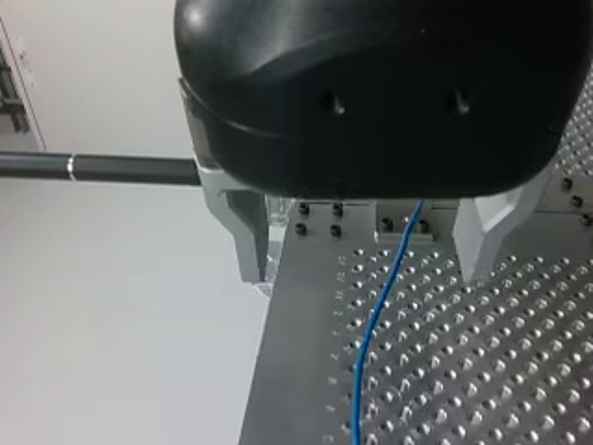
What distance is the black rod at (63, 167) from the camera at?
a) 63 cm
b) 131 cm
a
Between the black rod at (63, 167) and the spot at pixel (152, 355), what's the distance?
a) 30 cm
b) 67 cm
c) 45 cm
b
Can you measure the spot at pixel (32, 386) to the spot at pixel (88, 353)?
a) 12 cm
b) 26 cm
a
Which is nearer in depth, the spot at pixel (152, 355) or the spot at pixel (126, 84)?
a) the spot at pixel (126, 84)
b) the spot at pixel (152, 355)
b
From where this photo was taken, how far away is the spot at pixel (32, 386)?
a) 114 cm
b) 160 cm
a
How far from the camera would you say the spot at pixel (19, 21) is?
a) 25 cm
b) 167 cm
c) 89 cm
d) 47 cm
b
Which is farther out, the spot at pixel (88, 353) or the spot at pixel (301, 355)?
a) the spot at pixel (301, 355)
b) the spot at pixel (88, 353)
b
